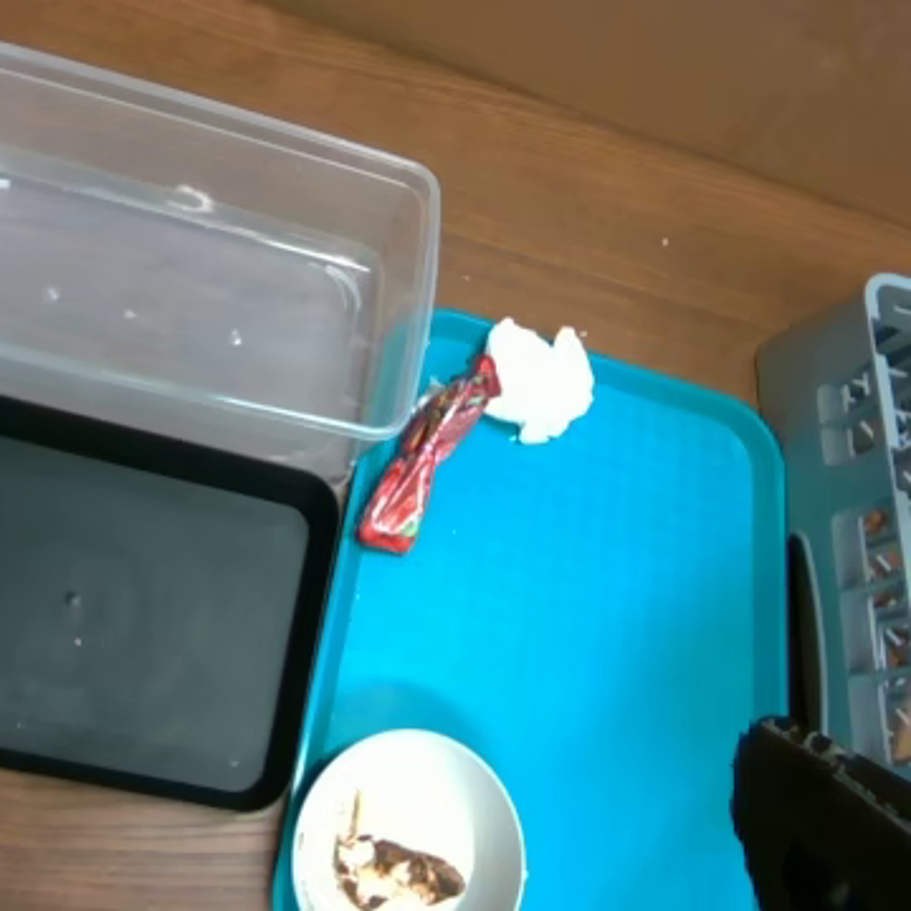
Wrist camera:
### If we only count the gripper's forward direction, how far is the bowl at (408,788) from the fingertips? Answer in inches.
9.8 in

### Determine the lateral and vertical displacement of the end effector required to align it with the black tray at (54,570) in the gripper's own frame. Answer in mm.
left: 163 mm, down: 186 mm

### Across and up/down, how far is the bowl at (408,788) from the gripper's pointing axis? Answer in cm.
right: 3.4 cm, down: 28.5 cm

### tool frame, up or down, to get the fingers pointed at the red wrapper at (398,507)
down

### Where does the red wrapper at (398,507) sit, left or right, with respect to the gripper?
right

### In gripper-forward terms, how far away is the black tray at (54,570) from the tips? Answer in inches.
12.3 in

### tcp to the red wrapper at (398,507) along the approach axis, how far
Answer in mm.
364 mm

